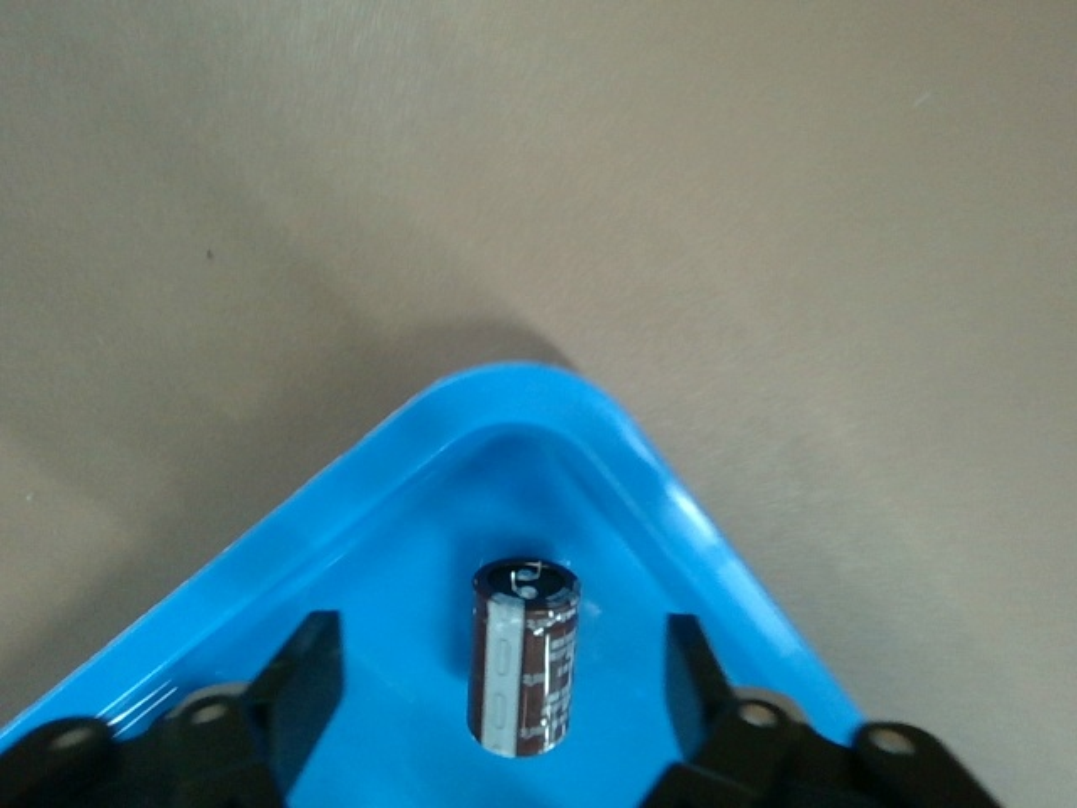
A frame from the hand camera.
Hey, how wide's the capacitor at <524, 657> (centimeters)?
2.9 centimeters.
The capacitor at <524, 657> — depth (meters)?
0.175 meters.
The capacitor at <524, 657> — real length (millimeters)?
54 millimeters.
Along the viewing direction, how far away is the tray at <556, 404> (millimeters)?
153 millimeters.
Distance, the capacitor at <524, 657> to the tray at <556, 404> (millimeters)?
71 millimeters.
